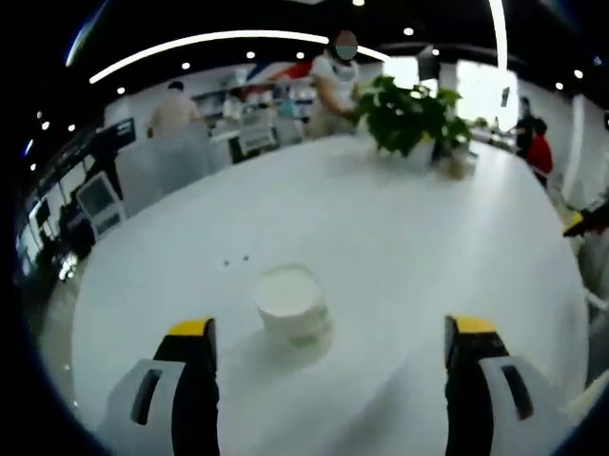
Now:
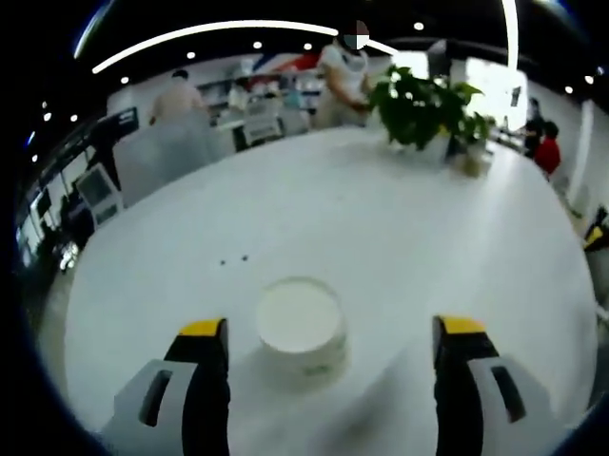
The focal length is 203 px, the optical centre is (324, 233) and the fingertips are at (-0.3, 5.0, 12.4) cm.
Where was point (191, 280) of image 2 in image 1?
[195, 281]
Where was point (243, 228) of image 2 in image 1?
[242, 234]
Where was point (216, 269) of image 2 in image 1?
[217, 271]
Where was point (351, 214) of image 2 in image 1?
[341, 218]
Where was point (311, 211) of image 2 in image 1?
[305, 217]
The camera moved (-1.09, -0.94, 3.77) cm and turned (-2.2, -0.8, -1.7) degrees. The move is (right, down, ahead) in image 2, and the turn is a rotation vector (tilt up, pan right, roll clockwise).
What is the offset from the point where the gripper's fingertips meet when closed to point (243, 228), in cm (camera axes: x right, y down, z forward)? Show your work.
Match in image 1: (242, 234)
Lens distortion: small
With the camera's turn undone = (242, 234) rotated by (2.2, 0.8, 1.7) degrees = (245, 224)
Disparity in y = 224 − 228 = -4 px, too small to triangulate
Estimated depth ≈ 31.9 cm
Right of the camera ≈ -13.6 cm
Down from the camera ≈ -0.8 cm
Offset = (right, down, depth) − fingertips = (-13.6, -0.8, 31.9) − (-0.3, 5.0, 12.4) = (-13.3, -5.8, 19.5) cm
Is that point where the fingertips would close? no
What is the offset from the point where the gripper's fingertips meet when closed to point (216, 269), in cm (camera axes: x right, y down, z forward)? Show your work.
Match in image 1: (217, 271)
Lens distortion: too large to triangulate
Estimated depth ≈ 24.8 cm
Right of the camera ≈ -14.9 cm
Down from the camera ≈ 5.0 cm
Offset = (right, down, depth) − fingertips = (-14.9, 5.0, 24.8) − (-0.3, 5.0, 12.4) = (-14.6, 0.0, 12.4) cm
Is that point where the fingertips would close? no
